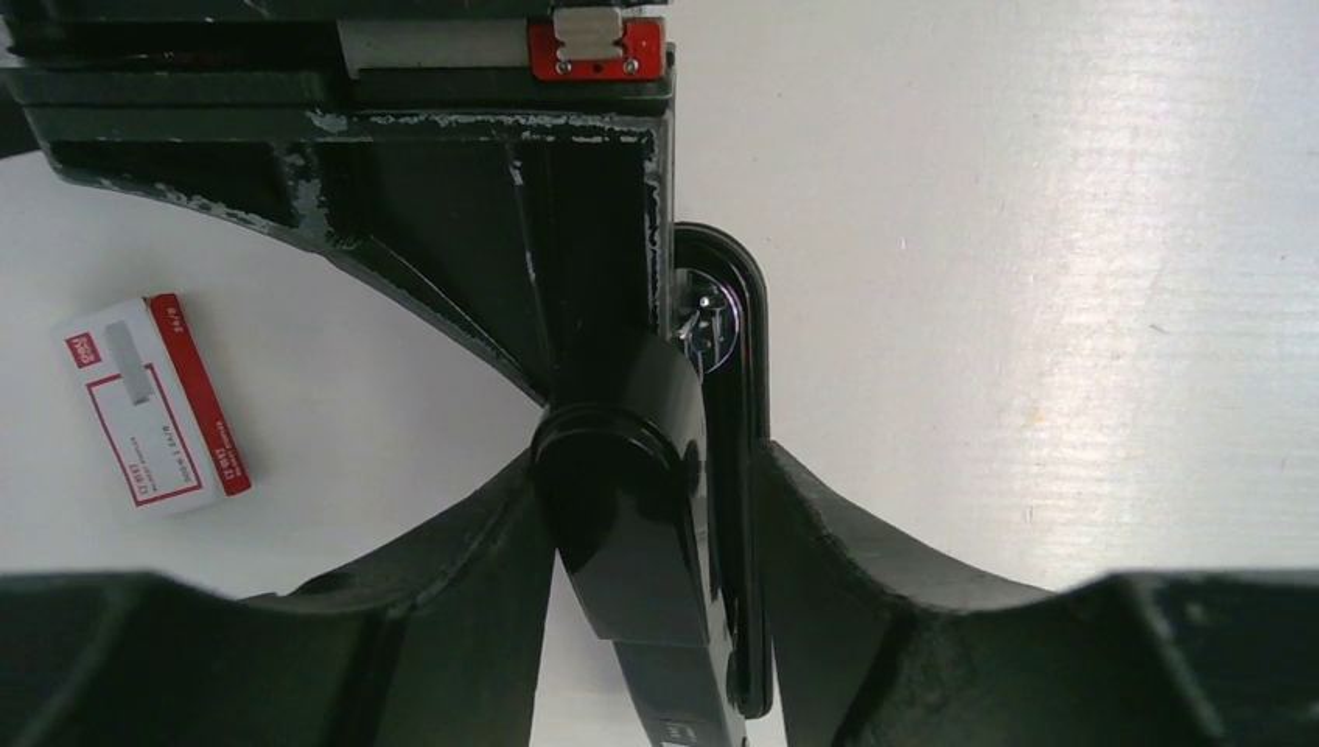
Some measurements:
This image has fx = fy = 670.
Input: What would a ruler say the small red-and-white box at <134, 358> is, lengthwise? Measure in cm. Round it.
Output: 7 cm
Input: I'm curious how wide the small red-and-white box at <134, 358> is. Measure in cm. Round it.
Output: 4 cm
Input: Range to the small red-and-white box at <134, 358>? Measure in cm. Round it.
Output: 21 cm
